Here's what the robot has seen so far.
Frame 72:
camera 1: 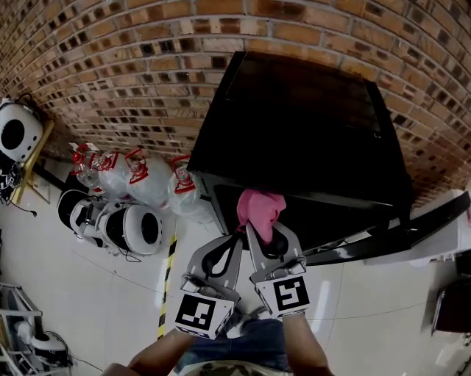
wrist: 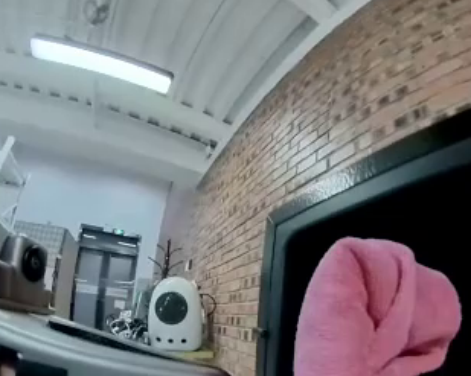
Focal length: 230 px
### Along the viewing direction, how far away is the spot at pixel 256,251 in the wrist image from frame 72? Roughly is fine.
Roughly 102cm.

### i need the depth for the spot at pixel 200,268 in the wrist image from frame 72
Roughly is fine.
Roughly 188cm.

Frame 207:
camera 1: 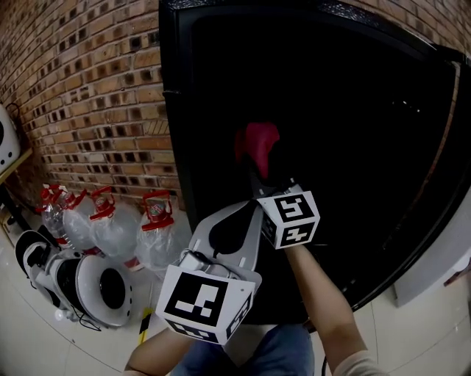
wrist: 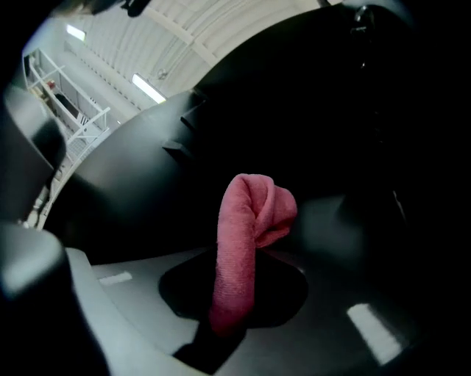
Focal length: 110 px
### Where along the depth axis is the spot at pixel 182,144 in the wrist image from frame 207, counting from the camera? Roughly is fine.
Roughly 14cm.

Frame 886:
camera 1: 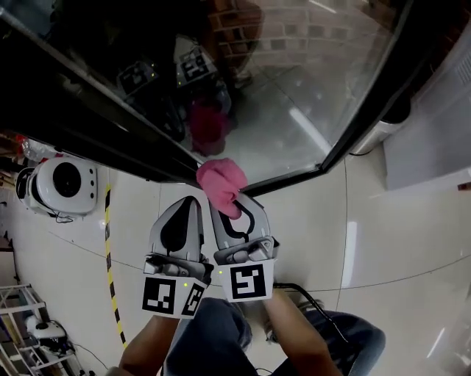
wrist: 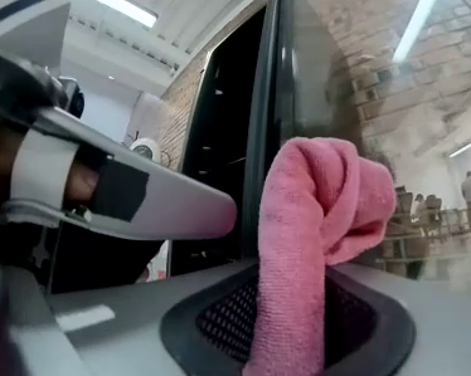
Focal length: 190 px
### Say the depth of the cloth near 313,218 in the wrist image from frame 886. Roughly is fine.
Roughly 9cm.

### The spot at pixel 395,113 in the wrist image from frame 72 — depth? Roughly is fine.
Roughly 56cm.

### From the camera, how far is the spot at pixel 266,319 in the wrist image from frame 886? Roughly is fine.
Roughly 7cm.

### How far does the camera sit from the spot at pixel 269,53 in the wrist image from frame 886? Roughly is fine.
Roughly 19cm.

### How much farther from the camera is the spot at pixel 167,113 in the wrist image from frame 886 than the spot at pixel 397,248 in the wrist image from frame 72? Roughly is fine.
233cm.

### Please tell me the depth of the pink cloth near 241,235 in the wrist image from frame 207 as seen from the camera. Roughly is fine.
Roughly 7cm.

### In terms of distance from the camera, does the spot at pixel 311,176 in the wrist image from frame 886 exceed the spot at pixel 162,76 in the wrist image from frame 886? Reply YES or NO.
NO.

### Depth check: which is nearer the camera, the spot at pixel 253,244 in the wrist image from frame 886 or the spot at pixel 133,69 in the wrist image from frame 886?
The spot at pixel 253,244 in the wrist image from frame 886.

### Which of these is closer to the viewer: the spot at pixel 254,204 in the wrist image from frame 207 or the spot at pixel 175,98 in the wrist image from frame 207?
The spot at pixel 254,204 in the wrist image from frame 207.

